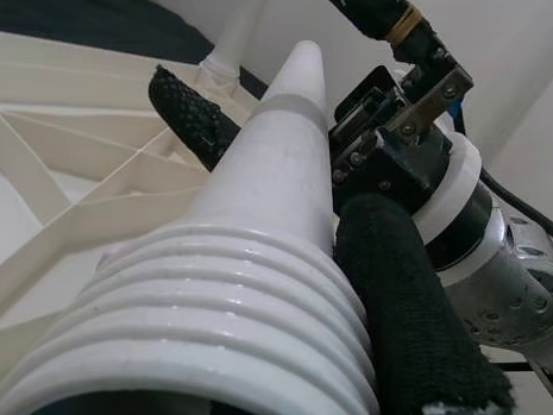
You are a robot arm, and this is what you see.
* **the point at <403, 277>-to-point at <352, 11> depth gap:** 8.9 centimetres
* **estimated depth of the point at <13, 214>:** 30.5 centimetres
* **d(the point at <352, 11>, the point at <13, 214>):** 24.5 centimetres
